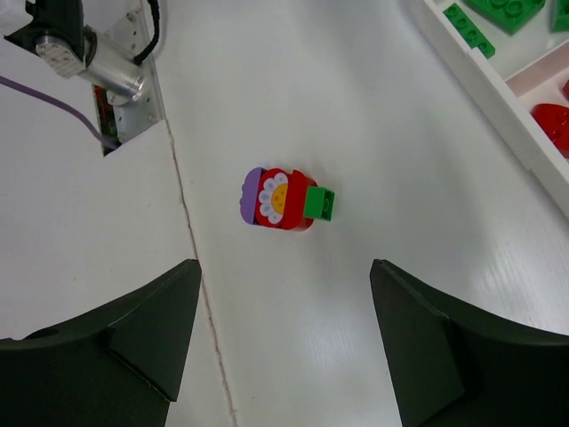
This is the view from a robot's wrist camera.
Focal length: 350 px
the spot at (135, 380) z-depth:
3.4 in
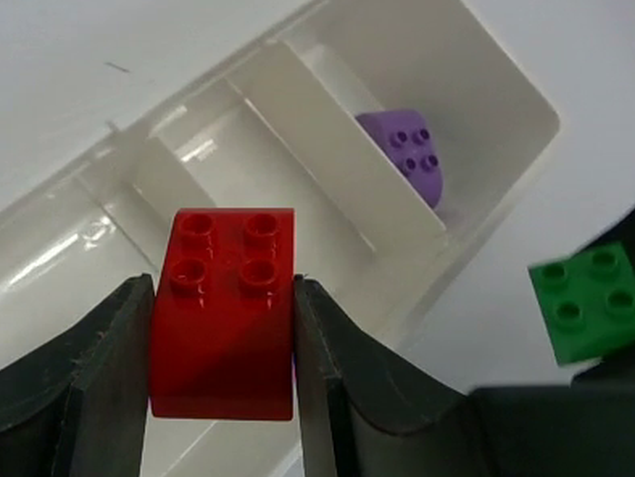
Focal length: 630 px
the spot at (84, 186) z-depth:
10.5 in
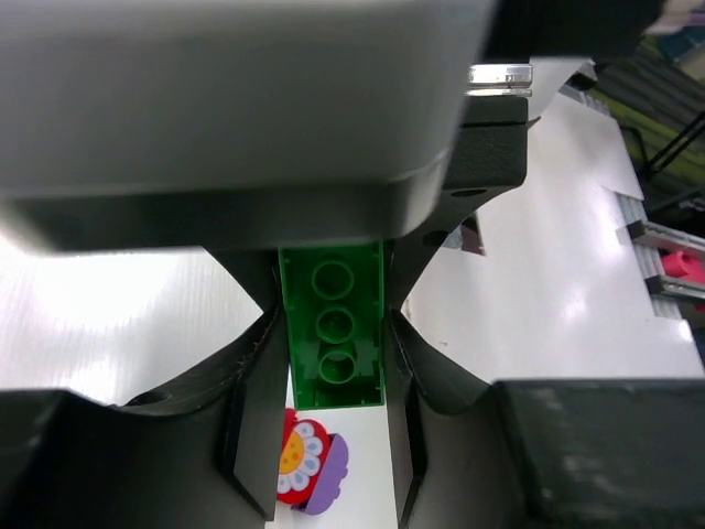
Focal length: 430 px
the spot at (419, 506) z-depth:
3.0 in
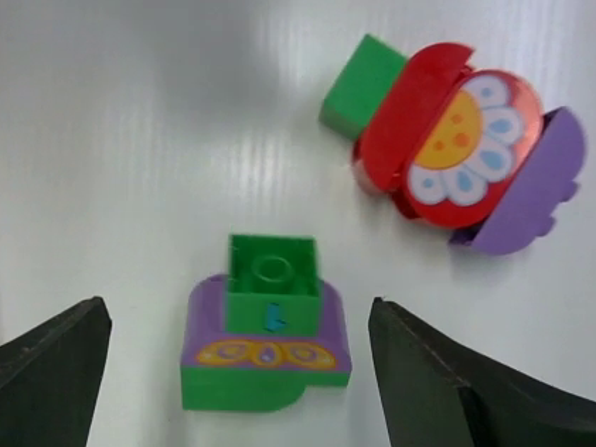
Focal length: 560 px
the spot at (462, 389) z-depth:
3.4 in
